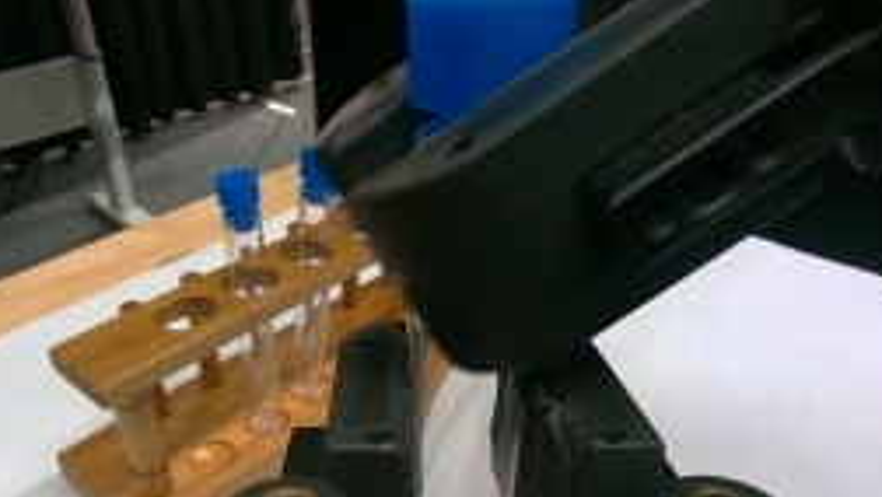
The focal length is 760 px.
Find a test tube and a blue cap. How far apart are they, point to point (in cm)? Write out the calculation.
Test tube: pixel (236, 183), depth ≈ 27.6 cm
Blue cap: pixel (488, 22), depth ≈ 6.4 cm
Offset in the image plane ≈ 7.3 cm
Depth offset = 27.6 - 6.4 = 21.2 cm
Total distance = √(offset in the image plane² + depth offset²) = √(7.3² + 21.2²) = 22.4 cm
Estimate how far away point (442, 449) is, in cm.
8.1
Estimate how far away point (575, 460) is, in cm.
7.3
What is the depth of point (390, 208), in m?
0.070
